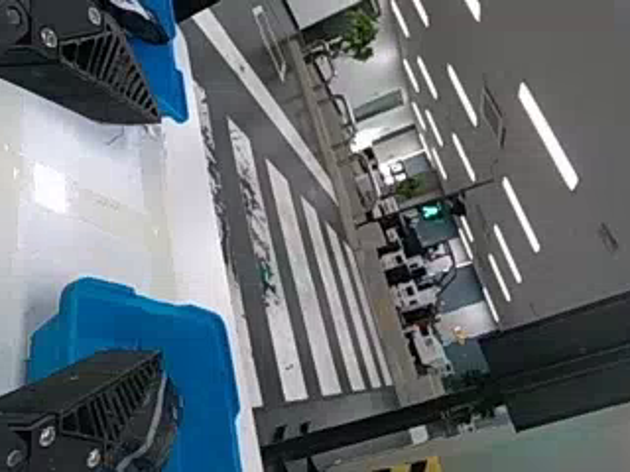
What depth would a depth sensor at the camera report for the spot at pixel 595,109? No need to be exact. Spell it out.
Three hundred thirty-four centimetres
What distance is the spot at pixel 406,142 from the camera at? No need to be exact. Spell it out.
Seven hundred sixty-three centimetres
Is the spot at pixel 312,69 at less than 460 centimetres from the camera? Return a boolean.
False
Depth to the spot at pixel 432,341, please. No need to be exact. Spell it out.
Nine hundred fourteen centimetres
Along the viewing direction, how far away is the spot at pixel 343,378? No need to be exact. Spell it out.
Four hundred centimetres
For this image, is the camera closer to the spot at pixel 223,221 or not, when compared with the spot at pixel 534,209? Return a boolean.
True
